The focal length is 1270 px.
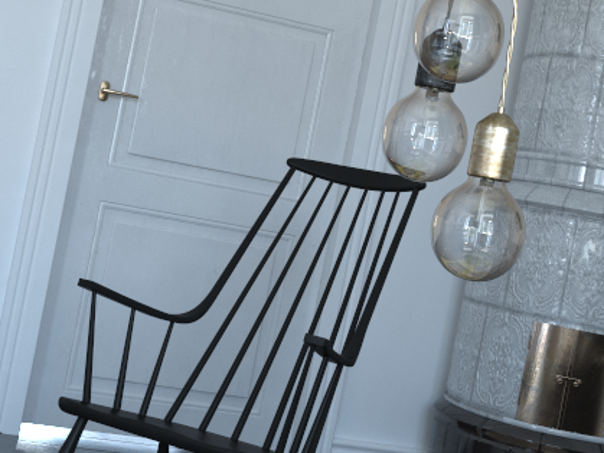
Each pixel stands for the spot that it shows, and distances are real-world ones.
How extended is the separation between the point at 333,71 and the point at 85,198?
0.95 m

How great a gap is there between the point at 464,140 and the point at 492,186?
0.11 metres

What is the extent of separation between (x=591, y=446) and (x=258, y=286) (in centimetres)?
121

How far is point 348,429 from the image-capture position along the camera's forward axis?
4.42m

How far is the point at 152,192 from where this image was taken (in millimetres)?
4199

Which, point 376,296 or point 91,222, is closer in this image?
point 376,296

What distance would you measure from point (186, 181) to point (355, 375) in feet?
2.93

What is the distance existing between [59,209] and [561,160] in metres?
1.59

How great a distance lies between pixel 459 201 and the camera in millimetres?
979

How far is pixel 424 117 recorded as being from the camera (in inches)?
41.9

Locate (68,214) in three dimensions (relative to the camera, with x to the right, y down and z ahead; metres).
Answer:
(-0.76, -0.04, 4.12)

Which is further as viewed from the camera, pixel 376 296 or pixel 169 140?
pixel 169 140

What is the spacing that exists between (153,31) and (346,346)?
5.38 feet

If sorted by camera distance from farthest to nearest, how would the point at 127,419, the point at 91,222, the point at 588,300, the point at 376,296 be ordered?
the point at 91,222 > the point at 588,300 > the point at 376,296 > the point at 127,419

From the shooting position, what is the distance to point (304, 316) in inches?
173

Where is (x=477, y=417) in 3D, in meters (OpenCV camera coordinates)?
(0.55, 0.60, 4.02)

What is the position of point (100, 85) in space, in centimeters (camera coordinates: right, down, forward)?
(-66, -46, 412)

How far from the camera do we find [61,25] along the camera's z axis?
3.99m

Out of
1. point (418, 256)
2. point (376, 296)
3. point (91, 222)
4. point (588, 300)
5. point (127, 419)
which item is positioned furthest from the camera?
point (418, 256)

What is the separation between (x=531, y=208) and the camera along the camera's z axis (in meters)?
3.98

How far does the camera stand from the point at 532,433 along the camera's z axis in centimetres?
391

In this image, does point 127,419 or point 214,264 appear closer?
point 127,419

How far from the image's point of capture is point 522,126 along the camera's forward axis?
163 inches
